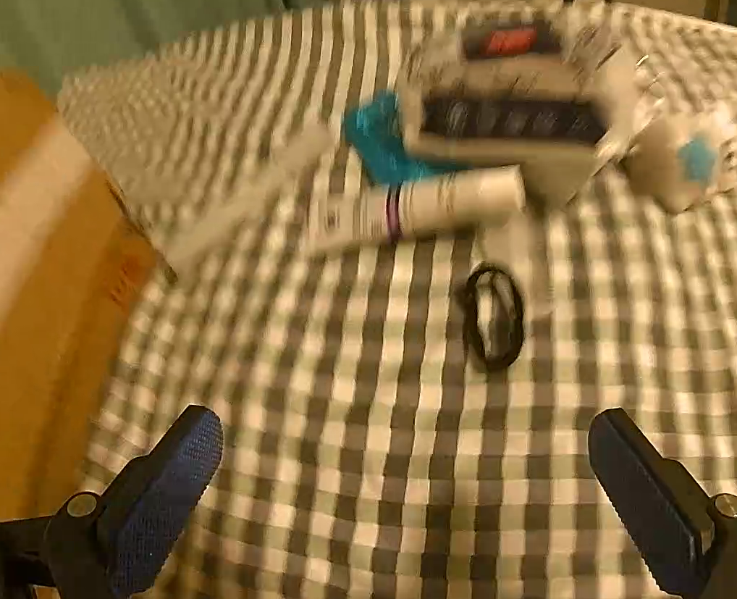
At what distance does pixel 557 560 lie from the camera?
0.436ft

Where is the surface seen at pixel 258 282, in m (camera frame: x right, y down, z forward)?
(-0.058, -0.009, 0.232)

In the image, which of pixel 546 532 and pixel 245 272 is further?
pixel 245 272

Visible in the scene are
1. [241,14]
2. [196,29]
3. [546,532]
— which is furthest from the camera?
[241,14]

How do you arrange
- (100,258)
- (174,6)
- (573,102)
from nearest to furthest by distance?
(573,102) < (100,258) < (174,6)

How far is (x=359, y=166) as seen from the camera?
25.6cm

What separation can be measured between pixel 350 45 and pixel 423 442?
299 millimetres

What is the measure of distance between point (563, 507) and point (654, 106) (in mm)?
210

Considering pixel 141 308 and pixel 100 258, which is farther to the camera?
pixel 141 308

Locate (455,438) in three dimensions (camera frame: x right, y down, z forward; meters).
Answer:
(0.033, 0.055, 0.168)

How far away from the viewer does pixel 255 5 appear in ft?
5.41

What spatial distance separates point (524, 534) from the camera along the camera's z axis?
0.14 metres

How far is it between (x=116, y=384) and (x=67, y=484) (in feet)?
0.21

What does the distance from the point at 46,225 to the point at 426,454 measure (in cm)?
19.8

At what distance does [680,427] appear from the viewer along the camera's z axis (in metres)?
0.15

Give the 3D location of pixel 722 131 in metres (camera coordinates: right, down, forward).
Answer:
(0.186, -0.089, 0.169)

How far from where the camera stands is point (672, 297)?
173 mm

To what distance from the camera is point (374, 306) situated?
0.21m

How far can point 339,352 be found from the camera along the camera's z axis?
200 millimetres

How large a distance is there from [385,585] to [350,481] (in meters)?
0.04

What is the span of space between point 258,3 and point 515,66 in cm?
201.8

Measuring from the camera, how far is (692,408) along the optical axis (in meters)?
0.15
